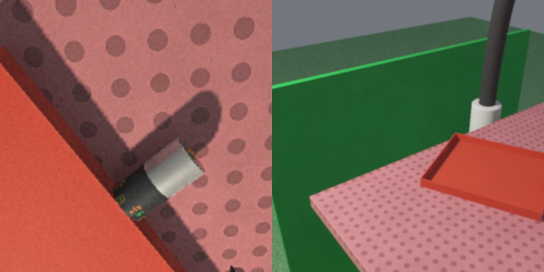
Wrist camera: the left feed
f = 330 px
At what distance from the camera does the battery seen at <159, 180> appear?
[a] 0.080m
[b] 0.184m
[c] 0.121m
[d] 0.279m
b
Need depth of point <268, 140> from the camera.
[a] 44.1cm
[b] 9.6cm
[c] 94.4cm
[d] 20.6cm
d
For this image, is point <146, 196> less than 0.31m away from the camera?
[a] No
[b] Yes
b
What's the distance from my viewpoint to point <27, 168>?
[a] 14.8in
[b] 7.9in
b
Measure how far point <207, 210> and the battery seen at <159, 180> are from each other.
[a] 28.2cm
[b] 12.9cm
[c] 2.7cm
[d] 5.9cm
d
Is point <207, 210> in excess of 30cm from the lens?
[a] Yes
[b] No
b
